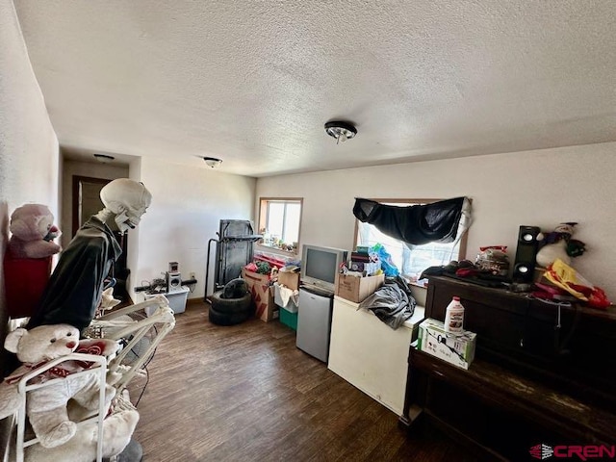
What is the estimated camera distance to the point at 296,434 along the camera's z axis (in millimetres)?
1894

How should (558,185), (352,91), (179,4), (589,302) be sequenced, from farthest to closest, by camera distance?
(558,185), (589,302), (352,91), (179,4)

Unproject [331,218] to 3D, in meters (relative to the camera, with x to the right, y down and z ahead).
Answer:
(0.35, -0.18, 3.61)

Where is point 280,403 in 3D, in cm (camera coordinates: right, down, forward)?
(-24, 153, 219)

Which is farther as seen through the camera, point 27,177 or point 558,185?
point 558,185

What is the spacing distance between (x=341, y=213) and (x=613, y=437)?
2.81 metres

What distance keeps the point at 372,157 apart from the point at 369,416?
2.47 meters

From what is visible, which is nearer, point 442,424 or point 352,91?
point 352,91

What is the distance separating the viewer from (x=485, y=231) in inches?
89.0

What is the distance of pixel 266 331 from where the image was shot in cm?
350

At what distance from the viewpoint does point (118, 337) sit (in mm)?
1164

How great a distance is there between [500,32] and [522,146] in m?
1.56

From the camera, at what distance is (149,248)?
3.78 metres

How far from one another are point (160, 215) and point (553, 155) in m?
4.65

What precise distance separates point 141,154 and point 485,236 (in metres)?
4.19

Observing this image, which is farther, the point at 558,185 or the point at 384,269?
the point at 384,269

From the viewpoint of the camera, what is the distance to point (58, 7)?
0.85 m

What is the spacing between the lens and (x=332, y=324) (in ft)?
9.00

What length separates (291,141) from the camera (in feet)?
7.36

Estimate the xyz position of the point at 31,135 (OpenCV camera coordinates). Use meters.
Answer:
(-1.54, -0.53, 1.37)

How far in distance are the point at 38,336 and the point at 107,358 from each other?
0.93 ft

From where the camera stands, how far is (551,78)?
1050 mm

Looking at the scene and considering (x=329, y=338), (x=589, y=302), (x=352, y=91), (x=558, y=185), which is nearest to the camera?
(x=352, y=91)
